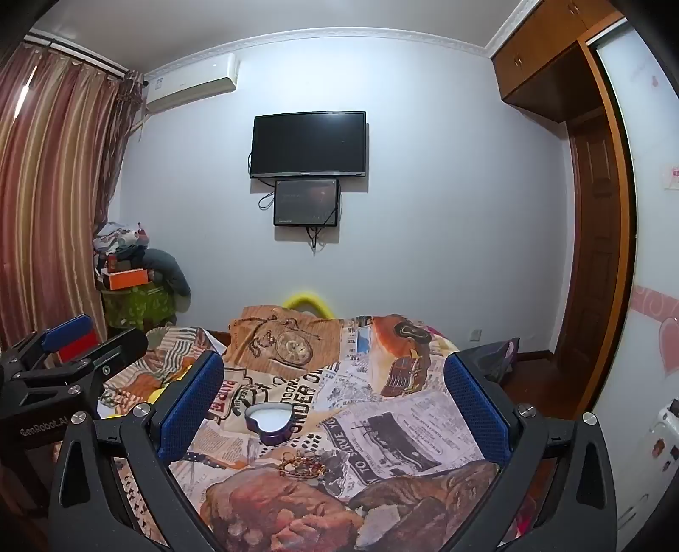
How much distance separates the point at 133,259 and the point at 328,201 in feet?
4.363

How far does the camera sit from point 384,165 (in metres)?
1.514

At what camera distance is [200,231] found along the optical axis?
1681 mm

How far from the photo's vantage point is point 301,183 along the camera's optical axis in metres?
1.507

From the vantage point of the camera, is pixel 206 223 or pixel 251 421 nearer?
pixel 251 421

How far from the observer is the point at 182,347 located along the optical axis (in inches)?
42.03

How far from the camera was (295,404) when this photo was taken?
20.65 inches

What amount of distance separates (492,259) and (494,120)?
1.032 metres

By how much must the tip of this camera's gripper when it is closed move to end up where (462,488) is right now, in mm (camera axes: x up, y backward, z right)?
(-258, -119, 185)

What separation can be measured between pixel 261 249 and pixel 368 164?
2.882 ft

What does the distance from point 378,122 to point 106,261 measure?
2.078 meters

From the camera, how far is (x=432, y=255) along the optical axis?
159.6cm

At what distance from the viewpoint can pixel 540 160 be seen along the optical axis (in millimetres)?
1372

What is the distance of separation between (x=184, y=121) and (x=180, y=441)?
2242 mm

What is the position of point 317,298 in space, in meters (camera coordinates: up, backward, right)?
(-0.118, -1.701, -0.088)

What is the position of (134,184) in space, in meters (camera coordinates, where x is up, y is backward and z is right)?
(0.820, -1.653, -1.670)

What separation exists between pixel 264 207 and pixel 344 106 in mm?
870

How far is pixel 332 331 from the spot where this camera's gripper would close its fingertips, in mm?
892

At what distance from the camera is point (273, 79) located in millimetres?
1433

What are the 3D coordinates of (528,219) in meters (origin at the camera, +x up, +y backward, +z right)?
(0.447, -1.475, 1.445)

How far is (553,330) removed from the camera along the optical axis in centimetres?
160.7

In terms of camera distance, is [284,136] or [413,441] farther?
[284,136]

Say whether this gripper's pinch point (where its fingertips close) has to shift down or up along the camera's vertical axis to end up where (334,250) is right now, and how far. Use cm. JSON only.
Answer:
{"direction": "up", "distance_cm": 22.3}

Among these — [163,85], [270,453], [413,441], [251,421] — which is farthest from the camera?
[163,85]

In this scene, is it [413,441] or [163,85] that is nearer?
[413,441]

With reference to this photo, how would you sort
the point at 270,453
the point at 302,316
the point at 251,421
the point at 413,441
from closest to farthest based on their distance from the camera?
the point at 270,453 → the point at 413,441 → the point at 251,421 → the point at 302,316

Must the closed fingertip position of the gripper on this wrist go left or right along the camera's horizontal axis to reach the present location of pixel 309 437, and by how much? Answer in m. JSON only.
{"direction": "left", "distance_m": 0.037}
